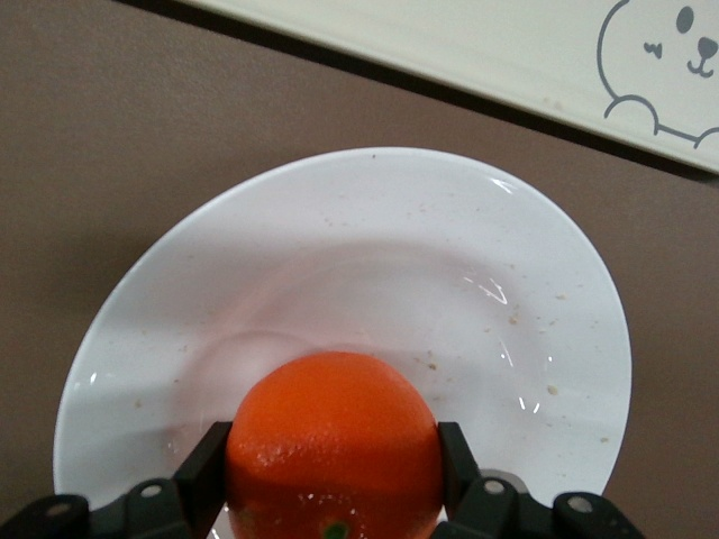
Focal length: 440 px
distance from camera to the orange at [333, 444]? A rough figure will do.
13 cm
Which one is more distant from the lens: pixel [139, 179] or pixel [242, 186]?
pixel [139, 179]
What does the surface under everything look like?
It is a plain, brown, flat surface, like a tabletop.
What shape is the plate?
The plate is round.
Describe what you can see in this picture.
A black gripper has its two fingers on either side of an orange fruit over a white plate with some crumbs on it. The plate is on a brown surface. In the top right is part of a cream-coloured flat object with a simple animal face drawn on it.
